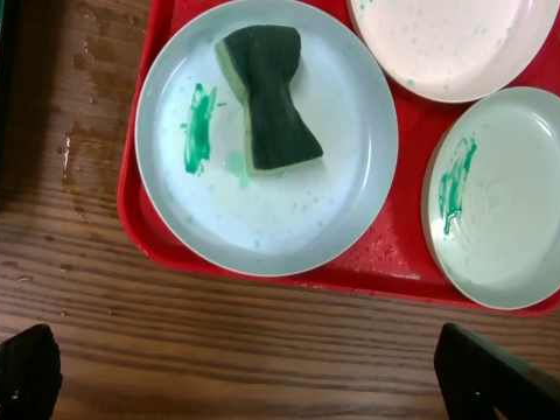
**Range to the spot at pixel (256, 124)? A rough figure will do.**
~239 millimeters

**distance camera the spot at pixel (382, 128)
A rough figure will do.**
~285 millimeters

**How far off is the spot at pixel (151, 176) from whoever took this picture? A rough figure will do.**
~237 millimeters

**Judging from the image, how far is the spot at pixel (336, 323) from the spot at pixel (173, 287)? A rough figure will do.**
~133 millimeters

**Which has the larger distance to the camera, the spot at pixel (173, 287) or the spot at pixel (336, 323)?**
the spot at pixel (336, 323)

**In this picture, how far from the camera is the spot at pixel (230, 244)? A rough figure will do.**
~265 millimeters

